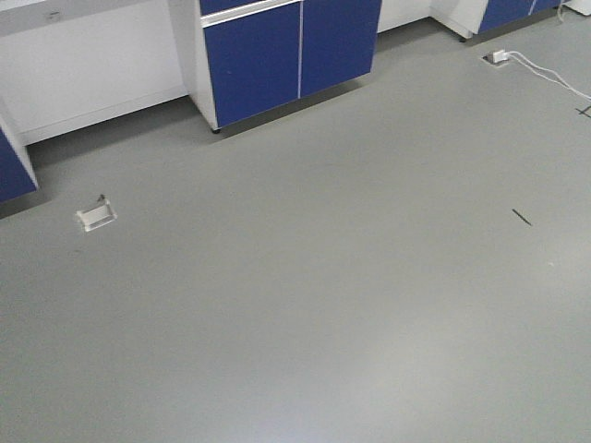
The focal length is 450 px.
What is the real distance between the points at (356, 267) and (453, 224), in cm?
41.6
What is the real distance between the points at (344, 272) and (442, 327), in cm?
34.7
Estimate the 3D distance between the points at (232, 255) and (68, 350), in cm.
57.1
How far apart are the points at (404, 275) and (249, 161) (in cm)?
77.1
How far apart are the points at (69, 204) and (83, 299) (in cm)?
44.8
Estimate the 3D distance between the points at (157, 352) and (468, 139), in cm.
152.1
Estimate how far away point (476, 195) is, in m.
1.731
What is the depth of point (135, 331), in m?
1.396
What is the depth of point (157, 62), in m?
1.931
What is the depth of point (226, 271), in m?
1.515
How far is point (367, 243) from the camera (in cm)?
157.8
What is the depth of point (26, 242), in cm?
160.6
